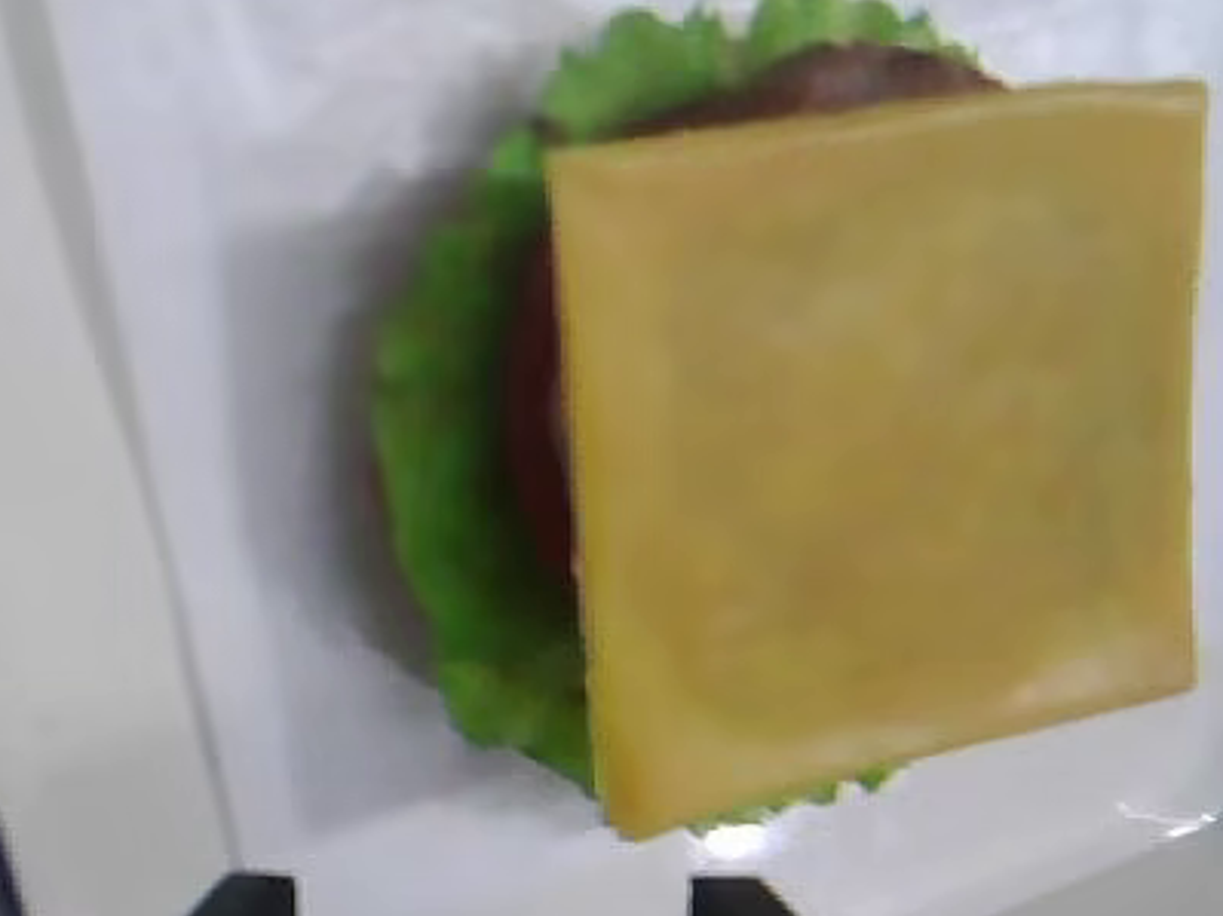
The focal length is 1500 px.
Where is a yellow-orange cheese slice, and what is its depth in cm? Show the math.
Position in the image: (878, 347)
Edge pixels: (874, 110), (926, 751)
Span in the image = √((926 − 874)² + (751 − 110)²) = 643 px
True span ≈ 8.2 cm
Depth = focal length × true span / span in the image = 1500 × 8.2 / 643 = 19.1 cm
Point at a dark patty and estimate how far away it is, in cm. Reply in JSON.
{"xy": [844, 78], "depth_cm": 17.6}
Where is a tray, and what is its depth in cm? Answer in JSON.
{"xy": [114, 209], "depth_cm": 18.5}
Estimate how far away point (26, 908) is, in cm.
19.0
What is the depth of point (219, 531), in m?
0.202
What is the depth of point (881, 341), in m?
0.181
